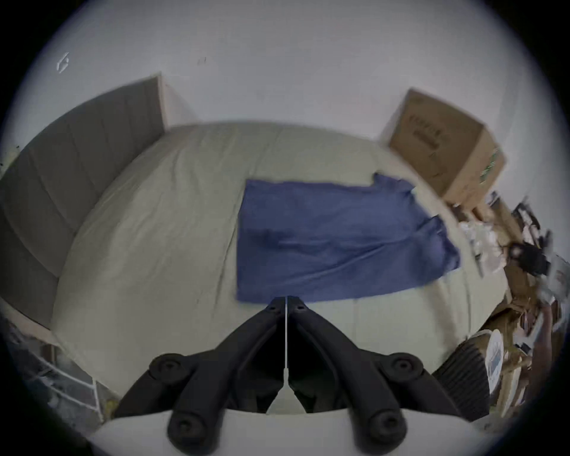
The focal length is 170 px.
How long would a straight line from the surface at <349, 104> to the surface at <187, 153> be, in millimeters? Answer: Roughly 925 mm.
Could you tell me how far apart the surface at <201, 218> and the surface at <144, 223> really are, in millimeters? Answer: Roughly 157 mm.
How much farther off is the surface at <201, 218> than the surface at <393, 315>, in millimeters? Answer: Roughly 98 mm.
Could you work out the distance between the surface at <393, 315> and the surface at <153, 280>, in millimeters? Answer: Roughly 459 mm.
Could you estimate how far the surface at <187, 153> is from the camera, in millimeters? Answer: Roughly 552 mm.
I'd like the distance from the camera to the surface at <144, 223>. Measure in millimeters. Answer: Roughly 318 mm.
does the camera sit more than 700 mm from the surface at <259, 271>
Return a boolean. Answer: False
